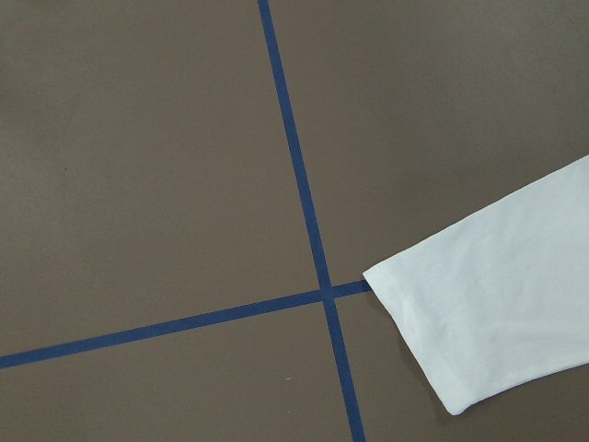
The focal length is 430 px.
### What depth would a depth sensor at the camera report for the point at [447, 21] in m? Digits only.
0.402

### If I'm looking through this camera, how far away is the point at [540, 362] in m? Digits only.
0.337

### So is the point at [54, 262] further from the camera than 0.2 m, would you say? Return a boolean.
True

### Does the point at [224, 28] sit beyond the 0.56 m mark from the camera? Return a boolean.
False

